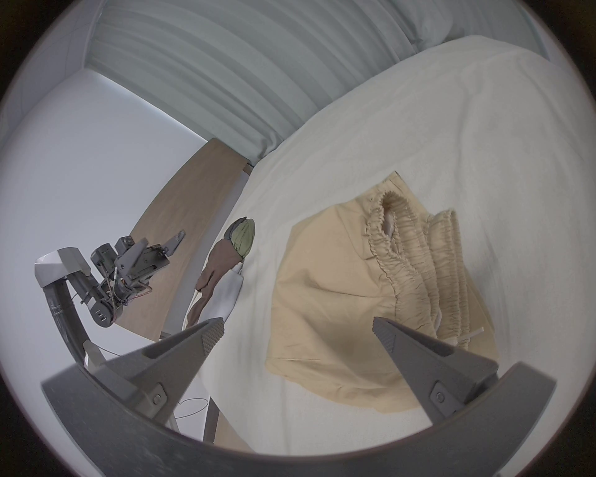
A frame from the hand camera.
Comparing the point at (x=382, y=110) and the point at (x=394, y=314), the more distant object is the point at (x=382, y=110).
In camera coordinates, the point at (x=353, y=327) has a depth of 0.14 metres.
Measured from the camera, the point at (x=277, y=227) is 0.43 metres away.
